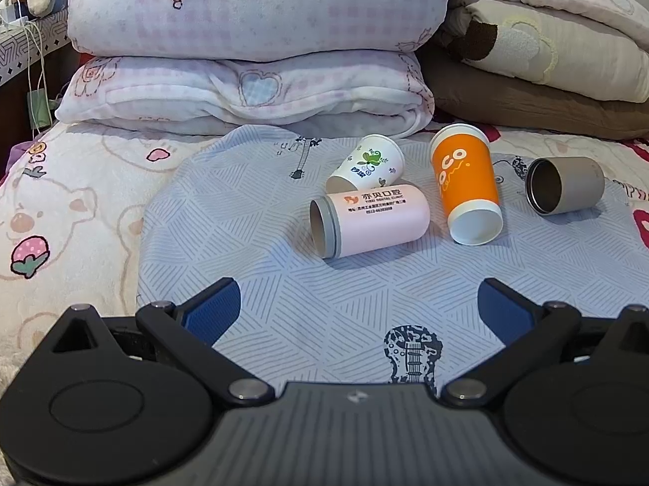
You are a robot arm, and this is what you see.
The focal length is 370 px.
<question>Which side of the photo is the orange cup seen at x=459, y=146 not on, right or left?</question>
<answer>Left.</answer>
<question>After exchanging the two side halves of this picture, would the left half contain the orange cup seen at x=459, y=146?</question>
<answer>Yes.</answer>
